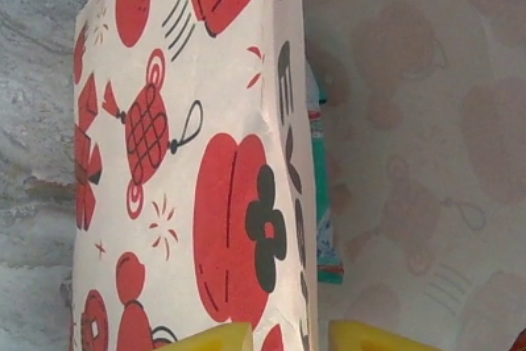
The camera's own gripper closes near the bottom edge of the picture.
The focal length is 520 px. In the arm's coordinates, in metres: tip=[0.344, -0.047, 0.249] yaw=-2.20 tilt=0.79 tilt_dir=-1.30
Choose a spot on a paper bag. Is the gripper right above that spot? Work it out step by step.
Paper bag: pixel (197, 239)
Spot straight below the gripper: (269, 341)
Gap right in the image ≈ 0.005 m (measured parallel to the ground, though from here the point appears left of the landing spot)
Gap up in the image ≈ 0.019 m
Image right, in the arm's axes = (cos(yaw), sin(yaw)) = (cos(-2.20), sin(-2.20)) = (-0.589, -0.808)
Image up, in the arm's axes = (-sin(yaw), cos(yaw)) = (0.808, -0.589)
Move = gap right × image right + gap up × image up = 0.005 × (-0.589, -0.808) + 0.019 × (0.808, -0.589) = (0.012, -0.015) m
Target = tip + move = (0.344, -0.047) + (0.012, -0.015) = (0.356, -0.062) m
Length of the move = √(0.012² + (-0.015)²) = 0.019 m
Lined up (within 0.02 m)? 0.019 < 0.02, so yes
